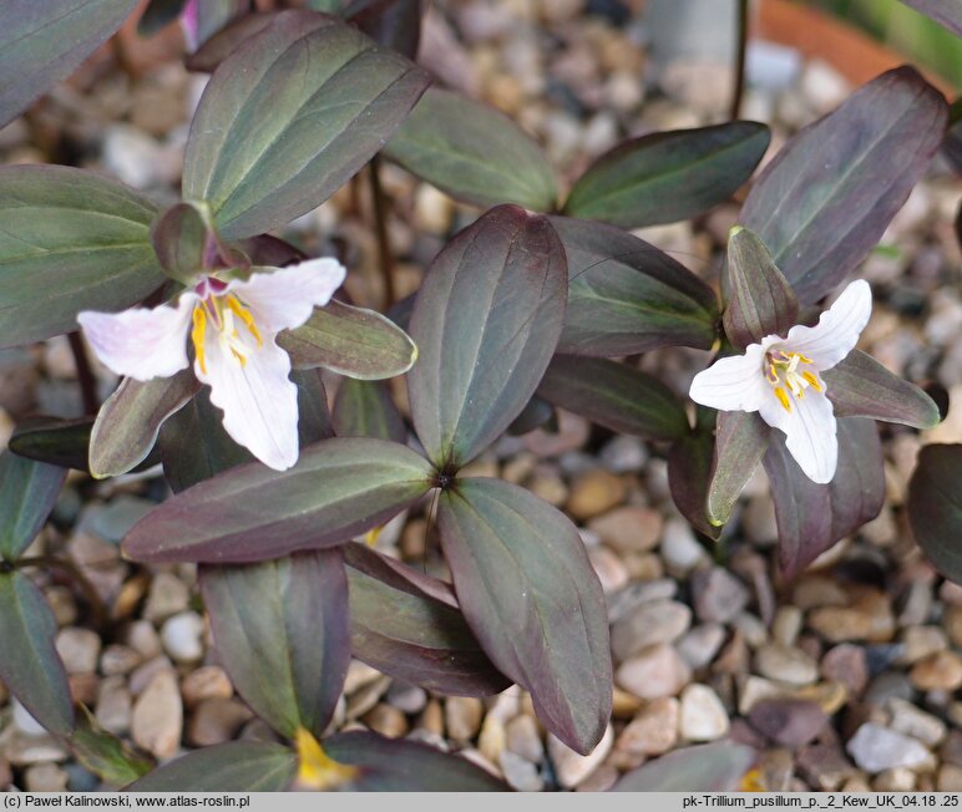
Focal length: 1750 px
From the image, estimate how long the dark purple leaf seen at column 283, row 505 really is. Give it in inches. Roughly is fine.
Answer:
2 inches
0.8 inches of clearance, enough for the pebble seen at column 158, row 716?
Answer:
yes
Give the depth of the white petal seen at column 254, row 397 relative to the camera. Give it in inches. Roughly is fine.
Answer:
10 inches
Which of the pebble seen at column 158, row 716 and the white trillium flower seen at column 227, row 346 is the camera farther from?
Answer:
the pebble
